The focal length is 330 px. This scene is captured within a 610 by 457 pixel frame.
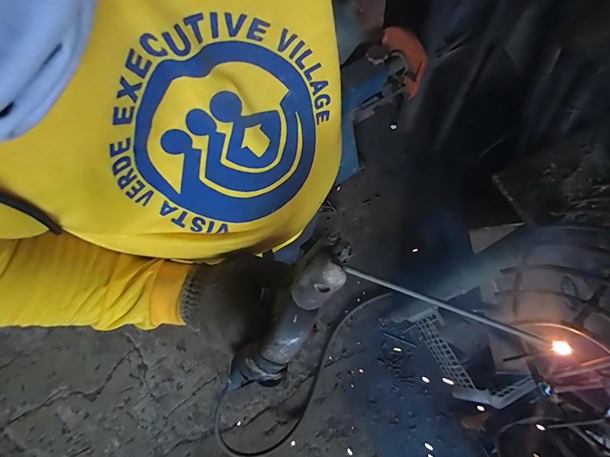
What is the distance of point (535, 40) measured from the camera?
103.5 cm

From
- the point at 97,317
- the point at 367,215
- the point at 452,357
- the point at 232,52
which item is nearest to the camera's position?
the point at 232,52

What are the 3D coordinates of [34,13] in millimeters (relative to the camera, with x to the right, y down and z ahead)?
(-80, -63, 98)

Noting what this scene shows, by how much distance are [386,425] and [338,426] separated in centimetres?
15.1

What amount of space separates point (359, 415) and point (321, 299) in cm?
100.3

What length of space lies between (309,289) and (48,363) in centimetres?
130.9

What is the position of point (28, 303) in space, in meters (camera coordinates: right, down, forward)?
(-0.237, 0.064, 0.286)

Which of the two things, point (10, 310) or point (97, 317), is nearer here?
point (10, 310)

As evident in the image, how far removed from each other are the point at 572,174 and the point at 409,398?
93.5cm

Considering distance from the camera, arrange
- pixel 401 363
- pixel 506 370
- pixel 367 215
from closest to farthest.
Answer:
pixel 506 370 → pixel 401 363 → pixel 367 215

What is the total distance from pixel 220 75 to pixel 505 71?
126.3 cm

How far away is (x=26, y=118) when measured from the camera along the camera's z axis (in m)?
0.122

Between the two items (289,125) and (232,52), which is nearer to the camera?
(232,52)

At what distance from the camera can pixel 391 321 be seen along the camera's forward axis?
1137mm

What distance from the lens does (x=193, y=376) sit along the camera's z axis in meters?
1.100

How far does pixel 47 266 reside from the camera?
294mm

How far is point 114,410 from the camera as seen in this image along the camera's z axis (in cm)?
105.5

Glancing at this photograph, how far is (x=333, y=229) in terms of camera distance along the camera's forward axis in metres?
1.274

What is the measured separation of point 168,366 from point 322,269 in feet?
3.617

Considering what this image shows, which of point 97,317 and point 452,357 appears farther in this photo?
point 452,357

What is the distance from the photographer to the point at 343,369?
1097mm

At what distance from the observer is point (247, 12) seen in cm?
18.6

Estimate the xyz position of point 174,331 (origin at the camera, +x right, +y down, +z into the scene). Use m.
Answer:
(-0.452, 0.355, 1.154)
